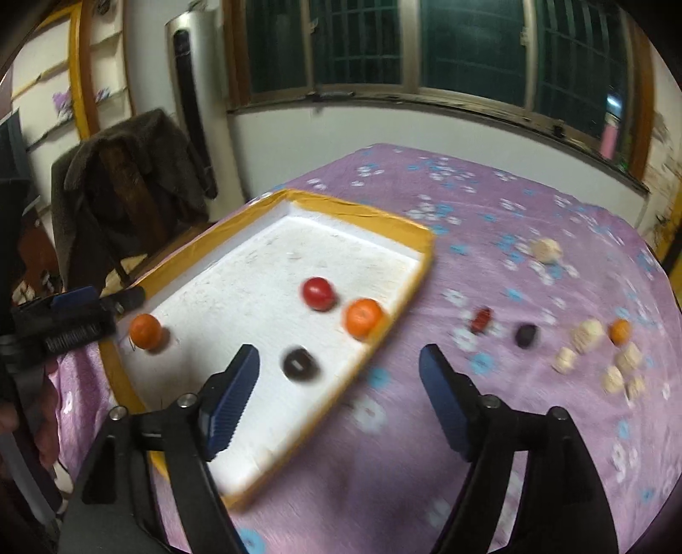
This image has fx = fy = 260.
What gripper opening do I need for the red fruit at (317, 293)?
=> 1.1in
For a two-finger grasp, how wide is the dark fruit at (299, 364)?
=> 0.9in
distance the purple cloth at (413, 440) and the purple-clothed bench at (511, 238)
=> 12.1in
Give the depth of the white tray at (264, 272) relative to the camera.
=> 10.9in
